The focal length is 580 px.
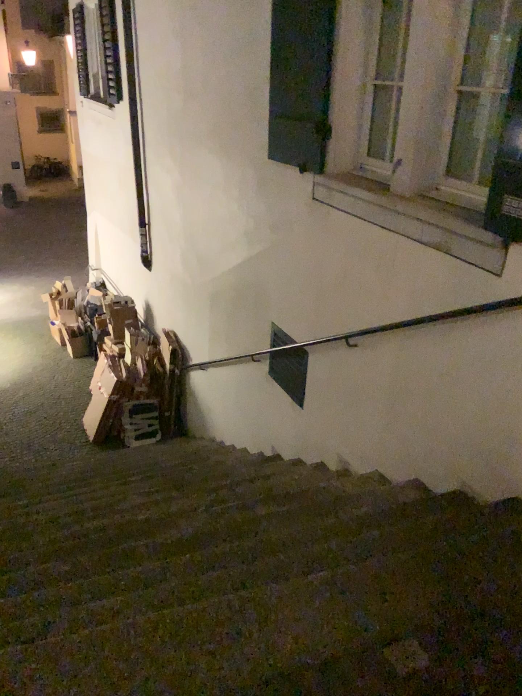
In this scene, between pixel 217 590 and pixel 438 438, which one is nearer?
pixel 217 590

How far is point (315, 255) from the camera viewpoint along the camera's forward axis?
372 centimetres

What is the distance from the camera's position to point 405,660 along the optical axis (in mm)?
1502

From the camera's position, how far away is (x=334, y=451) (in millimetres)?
3836

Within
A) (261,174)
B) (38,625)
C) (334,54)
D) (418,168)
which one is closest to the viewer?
(38,625)

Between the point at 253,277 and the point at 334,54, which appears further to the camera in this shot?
the point at 253,277

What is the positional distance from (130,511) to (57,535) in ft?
1.46

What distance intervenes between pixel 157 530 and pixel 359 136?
96.0 inches

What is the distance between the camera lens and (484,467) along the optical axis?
2.59 m

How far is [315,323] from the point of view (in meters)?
3.86

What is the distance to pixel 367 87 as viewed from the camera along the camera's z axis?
324cm

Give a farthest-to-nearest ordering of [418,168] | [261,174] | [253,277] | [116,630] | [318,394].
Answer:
[253,277]
[261,174]
[318,394]
[418,168]
[116,630]

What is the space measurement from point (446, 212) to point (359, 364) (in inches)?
44.8

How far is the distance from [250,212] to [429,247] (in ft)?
6.90

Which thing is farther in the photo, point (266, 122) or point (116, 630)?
point (266, 122)

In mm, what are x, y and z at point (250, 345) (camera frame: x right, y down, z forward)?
(-82, 41, 4852)

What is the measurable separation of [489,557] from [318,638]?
0.68 meters

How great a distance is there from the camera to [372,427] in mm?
3406

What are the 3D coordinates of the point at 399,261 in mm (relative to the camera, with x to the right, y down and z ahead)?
(718, -408, 2965)

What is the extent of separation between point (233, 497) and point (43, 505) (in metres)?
1.34

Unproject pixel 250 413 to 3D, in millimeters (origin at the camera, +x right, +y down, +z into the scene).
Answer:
(-84, 627, 4965)

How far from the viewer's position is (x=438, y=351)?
9.20 feet

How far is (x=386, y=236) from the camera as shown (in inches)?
119
